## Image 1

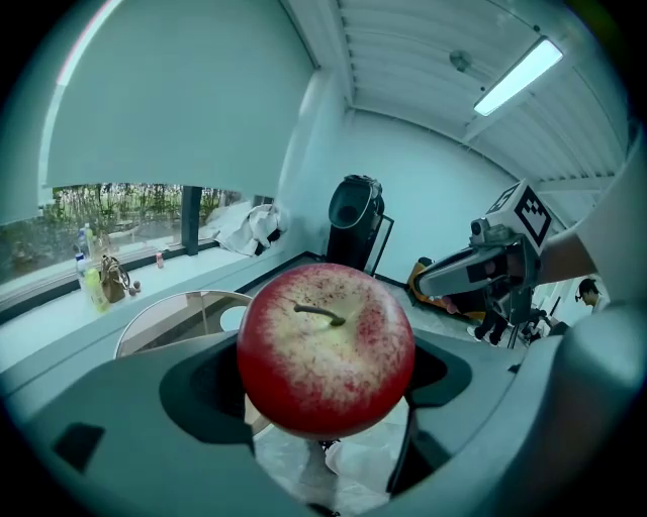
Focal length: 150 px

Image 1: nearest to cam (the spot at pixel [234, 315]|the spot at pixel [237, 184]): the spot at pixel [234, 315]
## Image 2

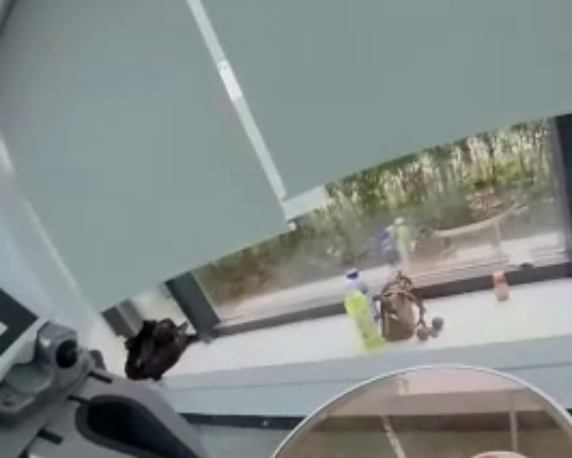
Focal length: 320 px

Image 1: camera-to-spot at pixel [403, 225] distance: 8.3 feet
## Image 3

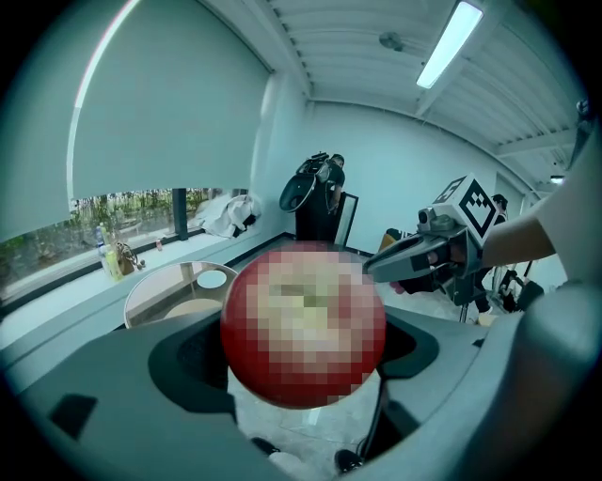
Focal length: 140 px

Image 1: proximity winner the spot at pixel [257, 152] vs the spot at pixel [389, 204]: the spot at pixel [257, 152]
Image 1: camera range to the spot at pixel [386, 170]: 7.8 feet
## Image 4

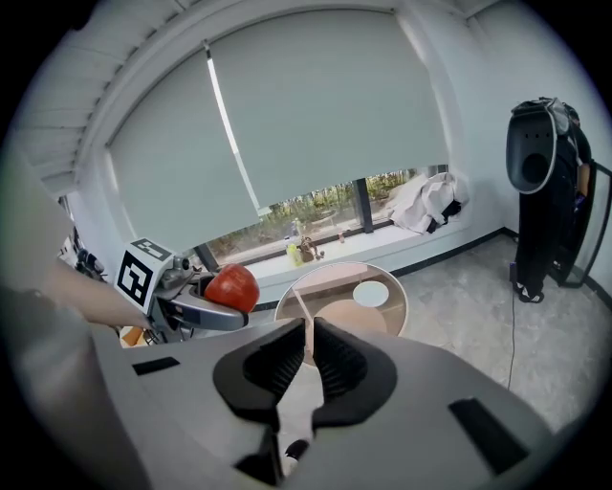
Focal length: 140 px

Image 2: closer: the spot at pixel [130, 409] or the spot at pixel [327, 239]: the spot at pixel [130, 409]
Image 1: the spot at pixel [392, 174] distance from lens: 7.8 feet
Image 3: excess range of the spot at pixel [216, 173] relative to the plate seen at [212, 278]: 2.0 feet
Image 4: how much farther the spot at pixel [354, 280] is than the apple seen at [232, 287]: 2.2 feet
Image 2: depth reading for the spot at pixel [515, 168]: 3.2 feet
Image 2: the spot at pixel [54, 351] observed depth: 0.6 feet
